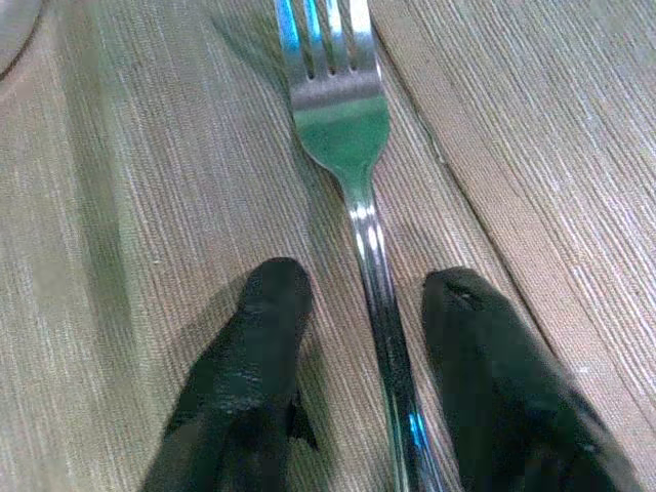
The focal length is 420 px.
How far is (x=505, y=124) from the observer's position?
0.112 meters

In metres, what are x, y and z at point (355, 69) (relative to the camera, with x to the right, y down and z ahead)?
(0.006, -0.044, 0.104)

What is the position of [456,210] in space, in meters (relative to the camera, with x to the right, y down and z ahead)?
(0.033, -0.009, 0.110)

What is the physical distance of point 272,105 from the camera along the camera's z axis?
119mm

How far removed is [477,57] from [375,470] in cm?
11.2

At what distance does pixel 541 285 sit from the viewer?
0.105m

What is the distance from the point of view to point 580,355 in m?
0.101

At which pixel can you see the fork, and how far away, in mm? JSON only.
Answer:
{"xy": [355, 154], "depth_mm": 102}

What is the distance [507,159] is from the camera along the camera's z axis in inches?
4.36

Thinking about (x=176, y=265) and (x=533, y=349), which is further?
(x=176, y=265)

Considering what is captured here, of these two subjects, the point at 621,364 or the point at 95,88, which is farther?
the point at 95,88

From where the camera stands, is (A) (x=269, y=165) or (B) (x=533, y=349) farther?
(A) (x=269, y=165)

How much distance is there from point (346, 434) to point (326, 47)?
9.6 centimetres

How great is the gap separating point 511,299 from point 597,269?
0.023 m

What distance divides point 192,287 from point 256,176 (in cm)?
3.4

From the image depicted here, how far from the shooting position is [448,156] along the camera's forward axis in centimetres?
11.3

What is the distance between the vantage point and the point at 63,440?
0.105 m

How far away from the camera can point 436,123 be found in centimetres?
11.4
